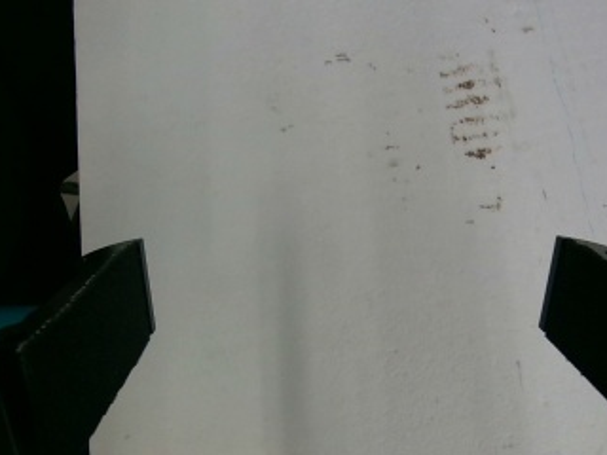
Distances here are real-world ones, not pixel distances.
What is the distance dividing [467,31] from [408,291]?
174 mm

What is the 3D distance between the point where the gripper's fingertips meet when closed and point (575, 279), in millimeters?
56

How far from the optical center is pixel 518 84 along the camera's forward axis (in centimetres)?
26.4

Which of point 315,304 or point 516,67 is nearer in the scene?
point 315,304

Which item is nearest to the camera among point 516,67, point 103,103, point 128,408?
point 128,408

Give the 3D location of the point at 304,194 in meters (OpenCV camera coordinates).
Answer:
(0.001, -0.020, 0.243)

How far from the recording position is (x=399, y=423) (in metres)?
0.23

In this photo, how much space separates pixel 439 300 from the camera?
23.8cm

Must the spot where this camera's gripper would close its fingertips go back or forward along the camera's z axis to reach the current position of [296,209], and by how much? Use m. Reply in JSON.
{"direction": "forward", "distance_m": 0.129}

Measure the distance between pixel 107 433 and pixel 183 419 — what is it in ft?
0.13

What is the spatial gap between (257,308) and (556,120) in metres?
0.22

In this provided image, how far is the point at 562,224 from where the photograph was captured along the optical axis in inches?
9.85

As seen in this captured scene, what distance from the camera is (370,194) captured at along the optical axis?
245 mm

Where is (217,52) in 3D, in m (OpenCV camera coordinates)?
(-0.053, -0.109, 0.254)

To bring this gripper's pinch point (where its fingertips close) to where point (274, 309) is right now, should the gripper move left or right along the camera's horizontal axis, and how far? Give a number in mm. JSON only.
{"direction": "left", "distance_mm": 25}

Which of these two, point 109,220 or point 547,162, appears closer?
point 109,220

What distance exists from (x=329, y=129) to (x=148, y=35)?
127 millimetres

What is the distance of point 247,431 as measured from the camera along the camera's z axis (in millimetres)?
220

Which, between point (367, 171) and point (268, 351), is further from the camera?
point (367, 171)

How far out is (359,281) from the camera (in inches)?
9.31

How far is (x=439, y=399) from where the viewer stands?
0.750 ft

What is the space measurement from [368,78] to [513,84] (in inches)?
3.69

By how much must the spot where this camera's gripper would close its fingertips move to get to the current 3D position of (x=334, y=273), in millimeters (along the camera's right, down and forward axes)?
(10, 20, 124)

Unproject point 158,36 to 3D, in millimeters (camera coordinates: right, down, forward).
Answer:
(-90, -118, 254)

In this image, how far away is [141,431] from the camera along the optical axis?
217 millimetres

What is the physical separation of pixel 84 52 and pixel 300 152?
0.15 meters

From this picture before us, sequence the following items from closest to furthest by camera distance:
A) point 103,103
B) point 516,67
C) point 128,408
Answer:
point 128,408 < point 103,103 < point 516,67
